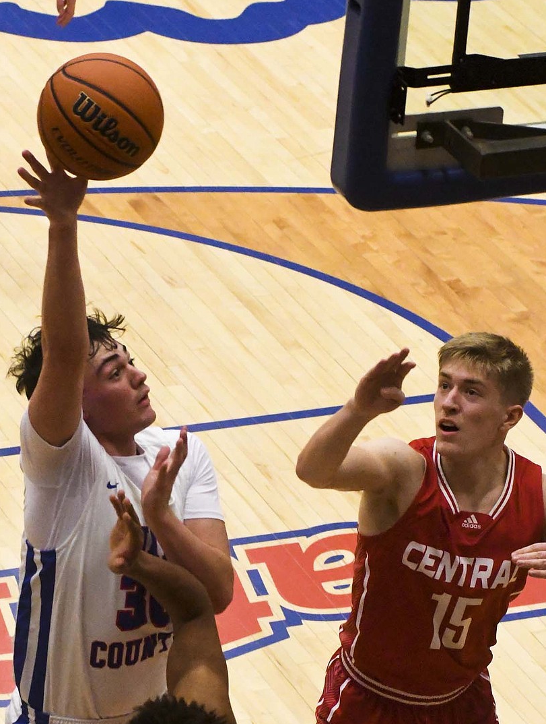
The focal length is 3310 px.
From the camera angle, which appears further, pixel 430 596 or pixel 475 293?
pixel 475 293

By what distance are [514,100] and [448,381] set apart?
2.43 ft

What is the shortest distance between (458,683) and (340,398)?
16.9ft

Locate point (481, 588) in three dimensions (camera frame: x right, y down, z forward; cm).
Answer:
(52, 56, 821)

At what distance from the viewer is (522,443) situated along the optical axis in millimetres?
13300

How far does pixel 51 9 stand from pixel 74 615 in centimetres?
1193

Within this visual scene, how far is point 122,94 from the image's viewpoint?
7907 mm

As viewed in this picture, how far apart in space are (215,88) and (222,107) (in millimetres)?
340

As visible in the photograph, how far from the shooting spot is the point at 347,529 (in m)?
12.3

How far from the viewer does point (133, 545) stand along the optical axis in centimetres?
690

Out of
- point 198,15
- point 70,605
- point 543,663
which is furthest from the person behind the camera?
point 198,15

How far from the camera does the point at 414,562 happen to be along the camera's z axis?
27.1 feet

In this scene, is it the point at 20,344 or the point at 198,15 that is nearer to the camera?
the point at 20,344

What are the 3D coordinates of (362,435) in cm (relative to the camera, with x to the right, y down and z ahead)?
(36, 30, 1327)

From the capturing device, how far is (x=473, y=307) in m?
14.8

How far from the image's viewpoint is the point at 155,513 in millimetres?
7058

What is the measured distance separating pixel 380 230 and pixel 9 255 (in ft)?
6.45

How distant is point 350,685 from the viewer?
337 inches

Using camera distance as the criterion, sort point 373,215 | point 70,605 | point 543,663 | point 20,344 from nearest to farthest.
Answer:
point 70,605 → point 543,663 → point 20,344 → point 373,215

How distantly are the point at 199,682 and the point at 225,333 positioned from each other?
7807 mm

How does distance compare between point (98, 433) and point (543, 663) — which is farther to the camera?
point (543, 663)

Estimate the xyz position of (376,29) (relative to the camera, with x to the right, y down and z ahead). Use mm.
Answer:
(239, -771, 7684)

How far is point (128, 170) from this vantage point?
8059 millimetres
